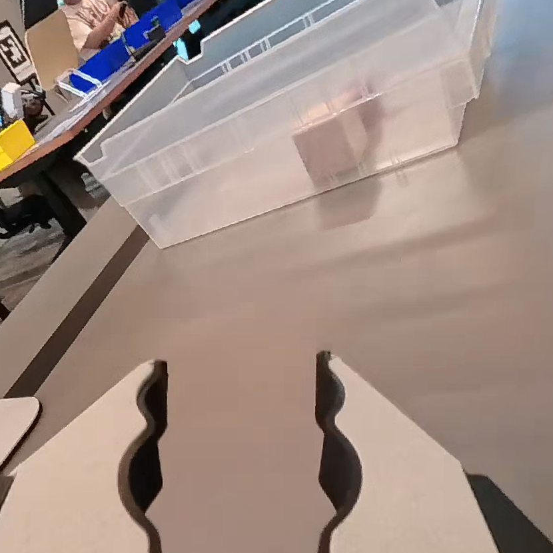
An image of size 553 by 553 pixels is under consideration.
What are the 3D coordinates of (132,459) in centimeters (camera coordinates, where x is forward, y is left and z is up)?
(9.0, 2.6, -3.3)

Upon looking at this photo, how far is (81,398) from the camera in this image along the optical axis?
1.180ft

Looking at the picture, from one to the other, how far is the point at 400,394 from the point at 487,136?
215 millimetres

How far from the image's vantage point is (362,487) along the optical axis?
3.32 inches

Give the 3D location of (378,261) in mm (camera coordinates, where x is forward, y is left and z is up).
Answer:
(321, -56, 3)

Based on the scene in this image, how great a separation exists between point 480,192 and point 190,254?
0.24 meters

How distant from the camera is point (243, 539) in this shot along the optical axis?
0.647ft

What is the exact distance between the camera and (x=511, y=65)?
45.1 centimetres

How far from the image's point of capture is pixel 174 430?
27.8 centimetres

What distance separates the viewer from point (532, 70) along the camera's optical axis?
1.395ft

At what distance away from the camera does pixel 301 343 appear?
291 mm

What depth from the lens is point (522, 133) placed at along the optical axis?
0.36 m

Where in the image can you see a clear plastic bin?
(454, 7)
